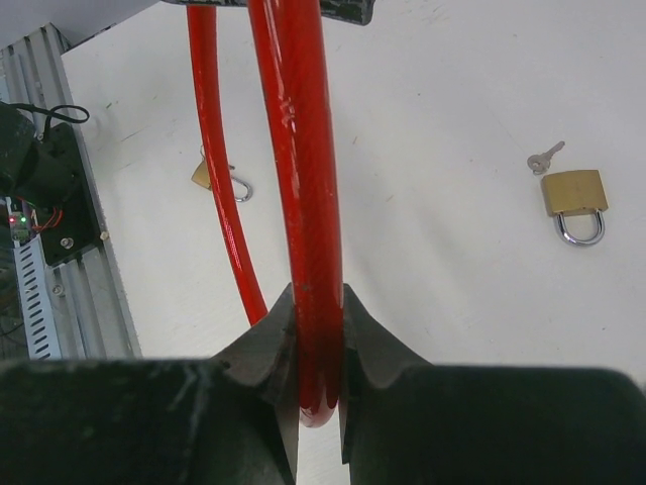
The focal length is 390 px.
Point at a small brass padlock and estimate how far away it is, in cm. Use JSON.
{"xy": [572, 192], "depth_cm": 35.8}
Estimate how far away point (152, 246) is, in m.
0.445
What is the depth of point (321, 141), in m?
0.075
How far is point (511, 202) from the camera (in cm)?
38.3
